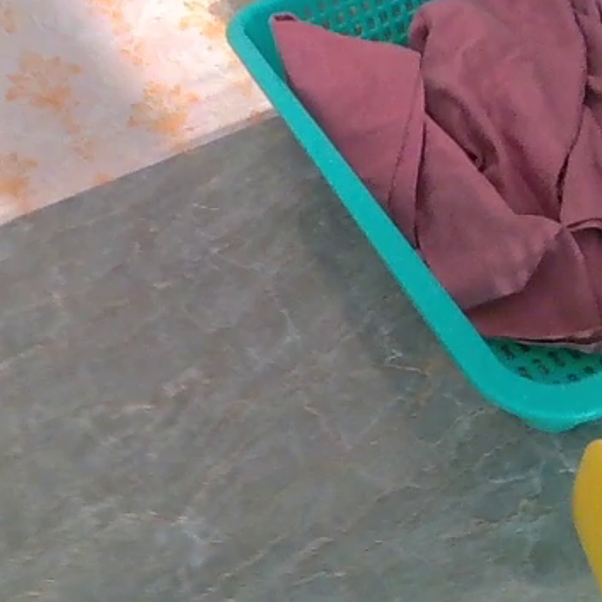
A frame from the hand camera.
> i need the depth for the maroon cloth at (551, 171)
Its depth is about 37.9cm.
> Identify whether the maroon cloth is left or right of the gripper in the image.
Right.
